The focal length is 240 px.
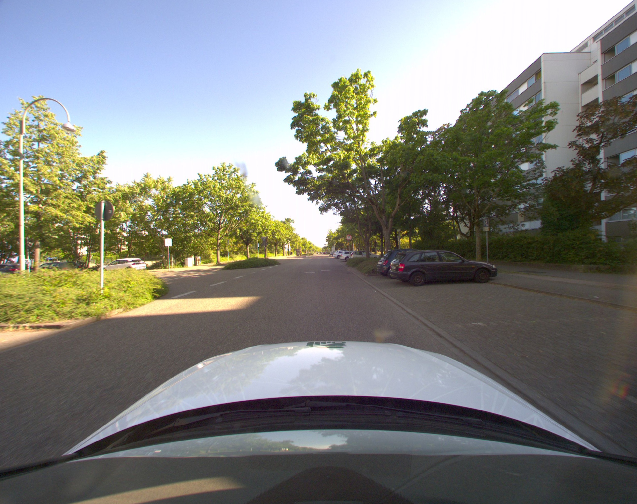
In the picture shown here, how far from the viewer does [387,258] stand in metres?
12.4

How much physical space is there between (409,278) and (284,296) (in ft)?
16.7

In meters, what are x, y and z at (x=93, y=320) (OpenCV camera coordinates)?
(-5.44, 1.63, 5.64)

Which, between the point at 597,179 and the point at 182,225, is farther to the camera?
the point at 182,225

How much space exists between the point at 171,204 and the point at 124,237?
20.1ft

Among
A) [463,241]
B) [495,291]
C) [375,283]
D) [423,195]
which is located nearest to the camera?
[495,291]

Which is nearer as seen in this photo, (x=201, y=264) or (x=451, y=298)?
(x=451, y=298)

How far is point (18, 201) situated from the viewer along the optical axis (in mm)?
12300

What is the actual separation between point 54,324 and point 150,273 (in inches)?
172

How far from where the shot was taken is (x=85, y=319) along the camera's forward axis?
17.9 feet

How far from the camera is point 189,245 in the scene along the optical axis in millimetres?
28418

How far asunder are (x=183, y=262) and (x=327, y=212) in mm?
17620

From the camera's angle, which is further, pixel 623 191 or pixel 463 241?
pixel 463 241

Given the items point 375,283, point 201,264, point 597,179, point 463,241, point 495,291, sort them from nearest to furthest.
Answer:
point 495,291
point 375,283
point 597,179
point 463,241
point 201,264

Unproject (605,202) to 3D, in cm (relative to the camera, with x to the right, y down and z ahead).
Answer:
(1407, -238, 1189)

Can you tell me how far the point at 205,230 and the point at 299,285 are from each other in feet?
76.3

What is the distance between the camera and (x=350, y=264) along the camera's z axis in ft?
74.6

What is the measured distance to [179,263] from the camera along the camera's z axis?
2679cm

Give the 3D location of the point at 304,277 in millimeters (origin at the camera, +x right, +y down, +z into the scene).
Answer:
(-1062, 1566, 13951)

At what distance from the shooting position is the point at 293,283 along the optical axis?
454 inches

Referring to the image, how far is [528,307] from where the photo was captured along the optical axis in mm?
5527

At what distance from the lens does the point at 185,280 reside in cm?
1469

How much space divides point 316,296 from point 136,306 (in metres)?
5.39
